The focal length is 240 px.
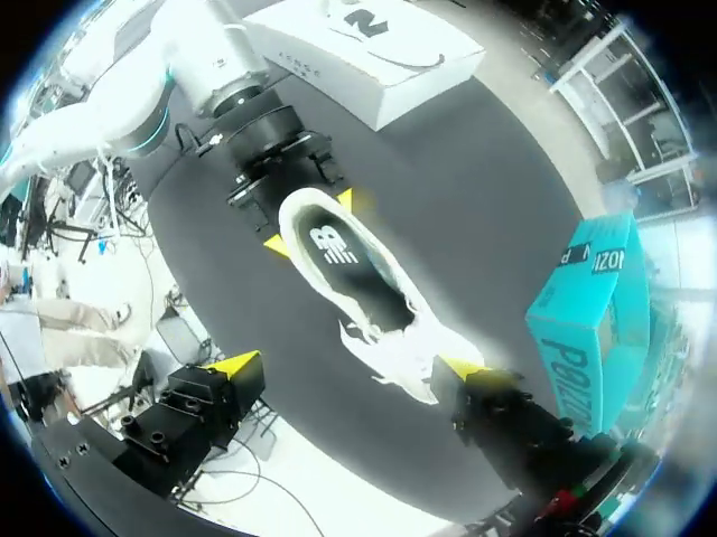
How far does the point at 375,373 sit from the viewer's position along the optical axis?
0.309 metres

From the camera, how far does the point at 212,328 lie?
30.4cm

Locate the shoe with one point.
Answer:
[370, 307]

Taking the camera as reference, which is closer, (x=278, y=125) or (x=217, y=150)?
(x=278, y=125)

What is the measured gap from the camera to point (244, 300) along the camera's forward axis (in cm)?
30.5

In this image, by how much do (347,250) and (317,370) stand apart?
172 millimetres

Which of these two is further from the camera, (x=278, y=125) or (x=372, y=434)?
(x=372, y=434)

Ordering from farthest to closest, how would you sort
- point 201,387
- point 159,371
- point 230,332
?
point 159,371
point 230,332
point 201,387

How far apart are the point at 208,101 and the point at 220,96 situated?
12 millimetres

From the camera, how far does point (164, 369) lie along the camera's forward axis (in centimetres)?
70.9

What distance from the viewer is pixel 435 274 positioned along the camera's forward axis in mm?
313

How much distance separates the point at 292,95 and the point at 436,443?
647 mm

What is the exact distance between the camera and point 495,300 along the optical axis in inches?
12.43

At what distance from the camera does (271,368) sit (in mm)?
305

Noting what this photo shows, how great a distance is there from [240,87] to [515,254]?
43.5cm

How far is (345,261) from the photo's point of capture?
0.906ft

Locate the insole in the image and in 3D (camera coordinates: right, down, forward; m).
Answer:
[333, 250], at (-0.020, -0.024, 0.272)

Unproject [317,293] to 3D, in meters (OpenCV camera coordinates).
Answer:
(-0.044, 0.030, 0.309)

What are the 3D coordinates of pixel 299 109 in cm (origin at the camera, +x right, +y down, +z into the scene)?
(-8.3, -26.4, 31.3)
